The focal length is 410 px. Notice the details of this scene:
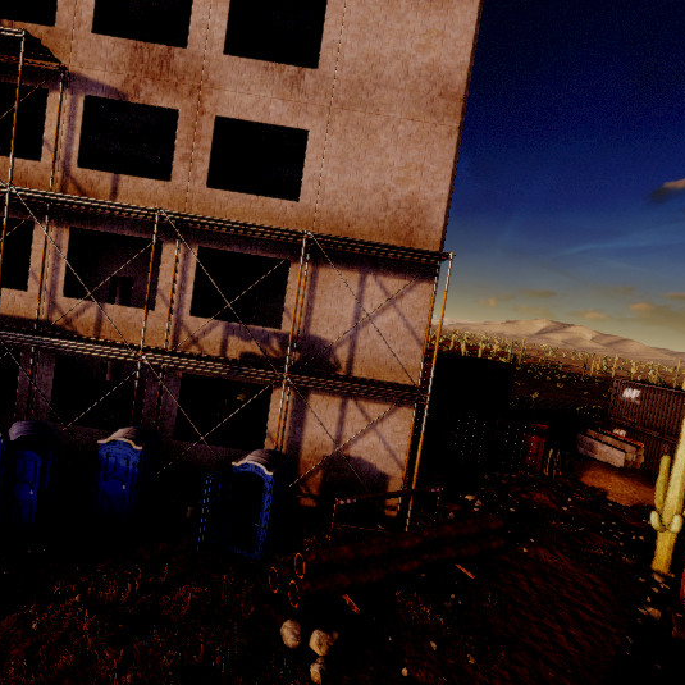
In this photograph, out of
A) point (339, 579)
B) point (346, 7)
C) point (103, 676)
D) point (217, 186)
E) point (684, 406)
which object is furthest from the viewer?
point (684, 406)

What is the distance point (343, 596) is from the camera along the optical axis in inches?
355

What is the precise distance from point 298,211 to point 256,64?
4.58 meters

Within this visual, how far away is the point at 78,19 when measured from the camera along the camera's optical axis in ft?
41.1

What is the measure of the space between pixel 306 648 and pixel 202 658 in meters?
1.85

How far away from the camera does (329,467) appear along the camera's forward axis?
43.2ft

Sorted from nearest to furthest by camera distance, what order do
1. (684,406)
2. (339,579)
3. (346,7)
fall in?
(339,579) → (346,7) → (684,406)

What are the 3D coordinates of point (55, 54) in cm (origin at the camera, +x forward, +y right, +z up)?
(1257, -869, 872)

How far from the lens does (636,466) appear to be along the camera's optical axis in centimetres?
2265

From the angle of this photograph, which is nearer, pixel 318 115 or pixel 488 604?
pixel 488 604

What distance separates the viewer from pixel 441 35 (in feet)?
41.3

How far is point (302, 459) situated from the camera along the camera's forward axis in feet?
43.1

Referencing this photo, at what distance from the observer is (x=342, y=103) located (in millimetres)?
12662

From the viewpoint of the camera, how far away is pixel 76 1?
12.5 m

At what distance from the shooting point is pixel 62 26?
12.5 m

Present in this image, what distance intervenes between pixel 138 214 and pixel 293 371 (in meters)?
6.54

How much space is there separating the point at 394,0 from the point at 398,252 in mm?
7678

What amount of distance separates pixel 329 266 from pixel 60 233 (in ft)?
27.6

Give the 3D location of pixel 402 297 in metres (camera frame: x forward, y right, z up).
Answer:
(12.93, 1.89, 1.41)

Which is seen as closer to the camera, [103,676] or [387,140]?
[103,676]

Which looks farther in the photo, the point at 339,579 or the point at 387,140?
the point at 387,140

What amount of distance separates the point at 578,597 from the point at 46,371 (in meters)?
16.6

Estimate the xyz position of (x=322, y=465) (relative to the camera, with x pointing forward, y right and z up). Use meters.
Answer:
(13.17, -0.67, -3.97)
